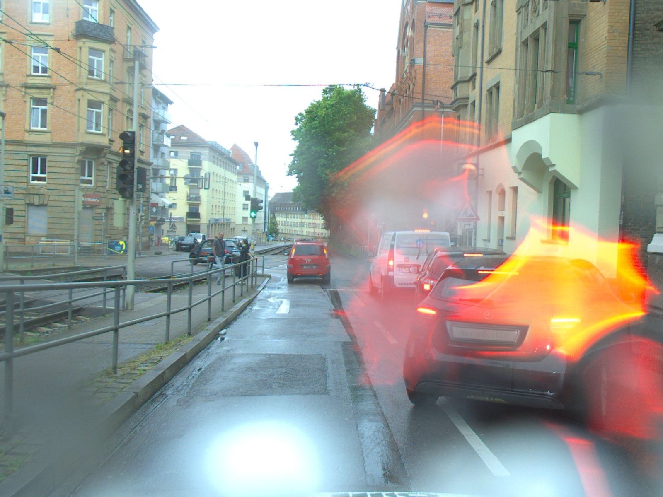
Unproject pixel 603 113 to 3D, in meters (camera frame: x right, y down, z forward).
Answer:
(6.64, -3.13, 16.10)

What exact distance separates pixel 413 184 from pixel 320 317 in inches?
1633

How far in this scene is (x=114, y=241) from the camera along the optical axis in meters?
53.2

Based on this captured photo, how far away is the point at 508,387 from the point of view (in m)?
5.47

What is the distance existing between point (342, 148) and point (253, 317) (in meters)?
66.4

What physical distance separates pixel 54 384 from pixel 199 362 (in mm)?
2637

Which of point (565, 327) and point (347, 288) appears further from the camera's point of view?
point (347, 288)

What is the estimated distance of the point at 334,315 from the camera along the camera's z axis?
1421cm

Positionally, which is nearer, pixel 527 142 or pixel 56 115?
pixel 527 142

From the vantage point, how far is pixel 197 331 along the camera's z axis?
10658 mm

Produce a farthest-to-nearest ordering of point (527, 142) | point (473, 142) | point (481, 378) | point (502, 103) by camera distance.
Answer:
1. point (473, 142)
2. point (502, 103)
3. point (527, 142)
4. point (481, 378)

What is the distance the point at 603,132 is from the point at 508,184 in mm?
8346

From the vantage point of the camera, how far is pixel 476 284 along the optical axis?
19.0 ft

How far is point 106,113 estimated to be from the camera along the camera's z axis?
48620 mm

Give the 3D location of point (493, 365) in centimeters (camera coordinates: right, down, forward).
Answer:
(135, 93, 555)

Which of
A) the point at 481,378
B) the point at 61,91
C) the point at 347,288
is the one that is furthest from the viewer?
the point at 61,91

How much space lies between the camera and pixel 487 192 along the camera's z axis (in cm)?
2751

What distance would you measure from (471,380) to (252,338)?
5.51 meters

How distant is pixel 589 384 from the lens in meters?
5.22

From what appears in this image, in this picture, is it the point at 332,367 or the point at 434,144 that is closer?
the point at 332,367

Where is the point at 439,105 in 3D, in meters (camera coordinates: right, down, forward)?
(8.70, -11.04, 53.79)

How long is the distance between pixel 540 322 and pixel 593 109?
12966mm

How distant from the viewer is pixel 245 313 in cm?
1472
